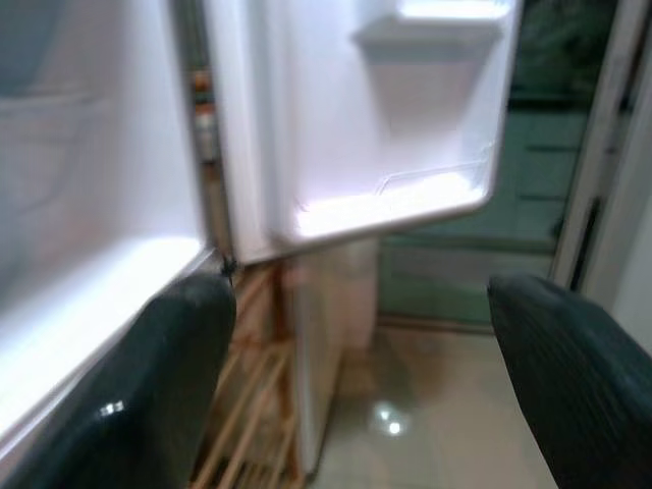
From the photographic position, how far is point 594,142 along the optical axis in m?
1.14

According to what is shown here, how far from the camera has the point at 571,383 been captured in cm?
6.8

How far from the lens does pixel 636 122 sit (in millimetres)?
1042

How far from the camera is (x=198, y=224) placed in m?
0.54

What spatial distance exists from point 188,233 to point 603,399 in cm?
52.0

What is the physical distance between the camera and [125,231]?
51.3cm

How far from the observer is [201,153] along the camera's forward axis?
50.3cm

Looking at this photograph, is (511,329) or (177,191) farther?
(177,191)

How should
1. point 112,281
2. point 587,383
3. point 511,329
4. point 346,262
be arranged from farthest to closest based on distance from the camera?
point 346,262 → point 112,281 → point 511,329 → point 587,383

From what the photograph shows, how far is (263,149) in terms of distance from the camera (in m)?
0.49

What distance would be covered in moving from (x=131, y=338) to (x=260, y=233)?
0.47 meters

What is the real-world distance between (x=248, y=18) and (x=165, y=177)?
0.21 m

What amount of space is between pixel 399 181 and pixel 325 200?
0.10 metres

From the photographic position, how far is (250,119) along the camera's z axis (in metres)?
0.48

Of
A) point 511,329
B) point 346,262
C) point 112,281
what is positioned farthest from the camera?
point 346,262

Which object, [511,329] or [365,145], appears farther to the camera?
[365,145]

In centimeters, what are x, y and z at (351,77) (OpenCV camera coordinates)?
(2.5, -17.9, 44.6)

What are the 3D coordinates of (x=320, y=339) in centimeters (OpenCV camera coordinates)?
(-1.6, 18.6, 81.2)

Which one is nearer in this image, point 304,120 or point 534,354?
point 534,354

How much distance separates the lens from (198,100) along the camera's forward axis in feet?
1.57

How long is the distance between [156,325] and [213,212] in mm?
477

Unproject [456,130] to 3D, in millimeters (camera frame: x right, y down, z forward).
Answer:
(170, -151, 550)

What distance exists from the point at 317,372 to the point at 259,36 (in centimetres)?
61.8
